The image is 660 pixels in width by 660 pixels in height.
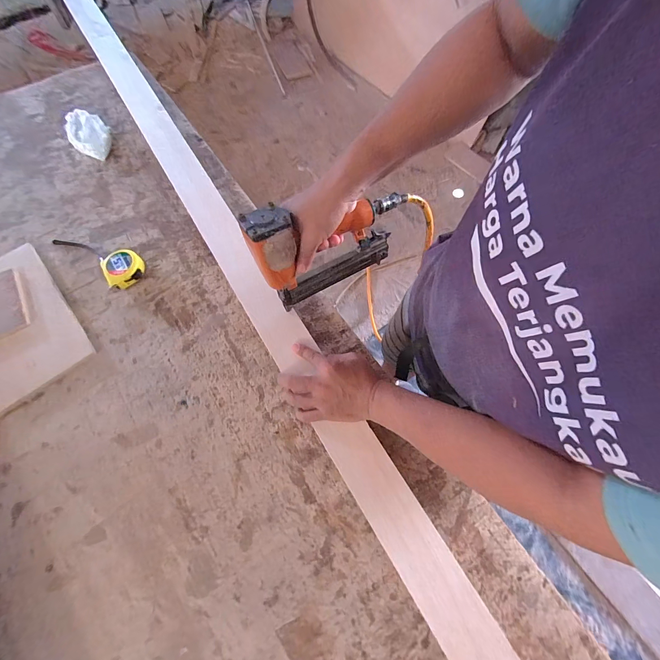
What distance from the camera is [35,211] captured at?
26.28 inches

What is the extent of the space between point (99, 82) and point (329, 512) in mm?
1153

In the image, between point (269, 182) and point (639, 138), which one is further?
point (269, 182)

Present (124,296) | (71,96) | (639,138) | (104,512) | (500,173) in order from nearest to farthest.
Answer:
(639,138), (500,173), (104,512), (124,296), (71,96)

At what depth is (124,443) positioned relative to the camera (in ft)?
1.642

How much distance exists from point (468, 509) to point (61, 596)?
0.576 m

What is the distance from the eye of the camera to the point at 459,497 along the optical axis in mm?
481

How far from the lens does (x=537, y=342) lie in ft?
0.801

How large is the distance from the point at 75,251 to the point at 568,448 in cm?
82.3

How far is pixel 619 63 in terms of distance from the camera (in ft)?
0.504

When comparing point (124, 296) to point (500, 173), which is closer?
point (500, 173)

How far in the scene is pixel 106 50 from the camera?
0.794 meters

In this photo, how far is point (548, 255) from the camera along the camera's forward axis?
0.214 m

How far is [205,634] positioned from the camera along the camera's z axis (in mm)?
417

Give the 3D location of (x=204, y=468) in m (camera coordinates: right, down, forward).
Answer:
(-0.195, 0.214, 0.491)

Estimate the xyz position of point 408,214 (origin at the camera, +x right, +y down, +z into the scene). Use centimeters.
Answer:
(43.1, -63.7, 174.7)

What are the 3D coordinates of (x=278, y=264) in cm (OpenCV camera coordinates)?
(-7.1, -8.9, 43.4)

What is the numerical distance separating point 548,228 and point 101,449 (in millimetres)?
630

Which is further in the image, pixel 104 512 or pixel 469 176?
pixel 469 176

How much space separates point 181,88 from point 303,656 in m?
2.935

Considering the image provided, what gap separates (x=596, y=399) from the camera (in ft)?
0.676

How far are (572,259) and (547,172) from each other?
0.184ft

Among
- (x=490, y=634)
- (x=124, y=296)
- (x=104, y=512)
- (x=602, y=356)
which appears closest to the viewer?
(x=602, y=356)
